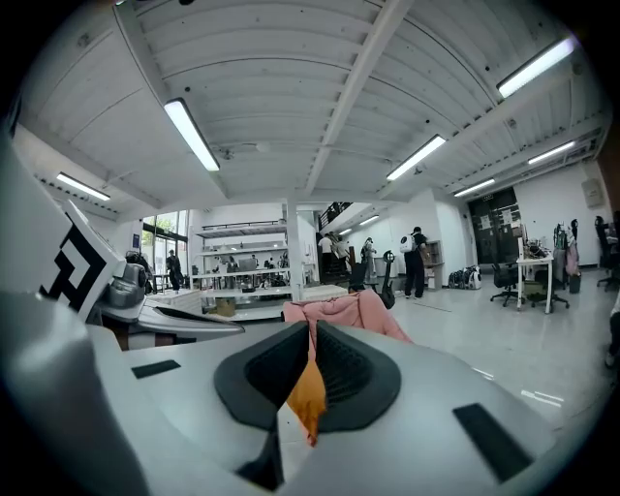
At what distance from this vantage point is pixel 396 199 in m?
3.753

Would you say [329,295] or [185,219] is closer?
[329,295]

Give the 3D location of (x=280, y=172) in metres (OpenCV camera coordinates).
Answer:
(-0.595, -1.481, 2.605)

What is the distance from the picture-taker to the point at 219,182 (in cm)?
245.5

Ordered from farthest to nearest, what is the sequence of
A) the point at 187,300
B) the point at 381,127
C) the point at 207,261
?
the point at 207,261 > the point at 187,300 > the point at 381,127

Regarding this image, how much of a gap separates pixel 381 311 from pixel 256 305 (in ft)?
9.393

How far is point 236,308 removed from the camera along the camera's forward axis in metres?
2.816

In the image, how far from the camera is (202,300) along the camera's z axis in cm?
259.0

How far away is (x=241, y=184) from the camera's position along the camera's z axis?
277.1 centimetres

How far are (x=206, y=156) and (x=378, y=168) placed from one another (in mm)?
2952

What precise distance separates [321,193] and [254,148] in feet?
6.027

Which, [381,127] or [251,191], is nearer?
[381,127]

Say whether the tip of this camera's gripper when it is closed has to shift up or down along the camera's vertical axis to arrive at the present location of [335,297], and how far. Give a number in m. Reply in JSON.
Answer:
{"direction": "down", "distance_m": 0.273}

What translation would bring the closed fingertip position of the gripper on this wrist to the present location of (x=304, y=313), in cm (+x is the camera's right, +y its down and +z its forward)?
(-3.3, 32.9, 72.7)

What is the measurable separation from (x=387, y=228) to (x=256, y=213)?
13.926ft

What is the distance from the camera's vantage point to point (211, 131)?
4.487ft

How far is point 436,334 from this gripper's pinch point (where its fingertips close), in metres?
2.203

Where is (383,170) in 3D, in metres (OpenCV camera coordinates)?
(1.499, -1.663, 2.658)

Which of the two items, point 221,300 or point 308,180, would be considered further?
point 308,180

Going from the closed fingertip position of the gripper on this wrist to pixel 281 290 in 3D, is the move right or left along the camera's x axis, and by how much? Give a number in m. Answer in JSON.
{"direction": "left", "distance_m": 0.562}

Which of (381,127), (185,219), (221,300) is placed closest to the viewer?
(381,127)

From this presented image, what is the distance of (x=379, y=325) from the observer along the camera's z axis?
29.77 inches

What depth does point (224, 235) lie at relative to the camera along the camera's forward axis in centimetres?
278.3

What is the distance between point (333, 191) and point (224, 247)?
9.104 feet

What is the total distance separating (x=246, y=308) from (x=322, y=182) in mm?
3191

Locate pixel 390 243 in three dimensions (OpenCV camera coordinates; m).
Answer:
(2.585, -0.193, 4.414)

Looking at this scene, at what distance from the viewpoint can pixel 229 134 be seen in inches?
59.17
